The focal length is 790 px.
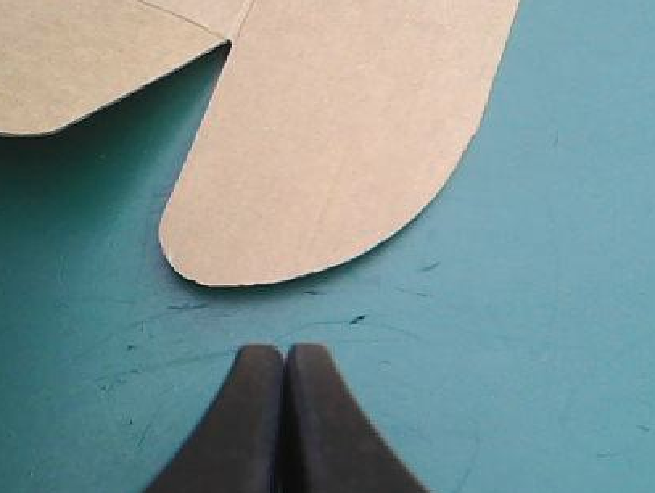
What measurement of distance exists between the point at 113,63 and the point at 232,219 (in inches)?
2.70

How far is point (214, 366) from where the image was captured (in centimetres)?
26.9

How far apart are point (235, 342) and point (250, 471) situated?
0.618ft

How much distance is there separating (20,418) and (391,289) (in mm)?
131

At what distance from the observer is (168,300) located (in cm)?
27.3

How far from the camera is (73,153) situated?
282 millimetres

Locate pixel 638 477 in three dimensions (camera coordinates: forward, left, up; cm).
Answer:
(27.1, -9.9, -7.4)

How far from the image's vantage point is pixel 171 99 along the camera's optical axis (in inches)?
11.42

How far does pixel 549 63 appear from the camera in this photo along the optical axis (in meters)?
0.31

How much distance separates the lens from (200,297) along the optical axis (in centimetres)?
27.4

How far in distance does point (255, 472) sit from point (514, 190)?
0.23 m

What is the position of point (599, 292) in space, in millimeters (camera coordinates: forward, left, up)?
(286, -94, -15)

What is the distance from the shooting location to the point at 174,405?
10.43 inches

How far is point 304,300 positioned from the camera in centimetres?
27.7

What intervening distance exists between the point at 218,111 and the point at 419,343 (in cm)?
11.0

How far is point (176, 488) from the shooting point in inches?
3.18

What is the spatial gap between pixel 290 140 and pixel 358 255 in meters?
0.05

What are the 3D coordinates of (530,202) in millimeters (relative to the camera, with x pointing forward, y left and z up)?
(292, -73, 16)
